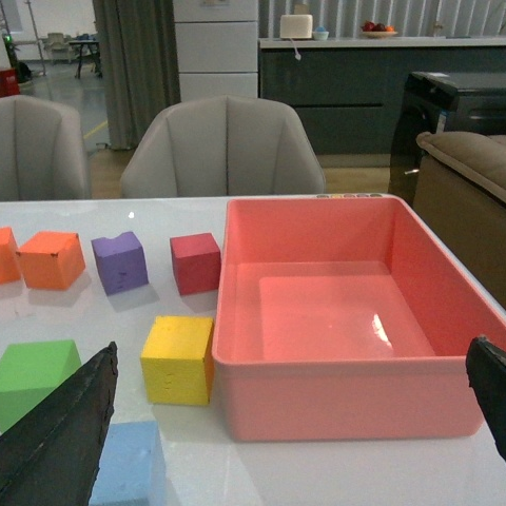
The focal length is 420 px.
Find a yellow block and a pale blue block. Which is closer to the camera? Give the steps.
Yellow block: pixel (177, 363), depth ≈ 38.2 cm
Pale blue block: pixel (132, 473), depth ≈ 27.9 cm
Compare the depths: 27.9 < 38.2
Closer: pale blue block
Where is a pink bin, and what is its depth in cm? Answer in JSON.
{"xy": [350, 318], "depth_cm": 52.7}
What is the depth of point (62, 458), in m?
0.08
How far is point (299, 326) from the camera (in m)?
0.52
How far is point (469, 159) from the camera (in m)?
1.37
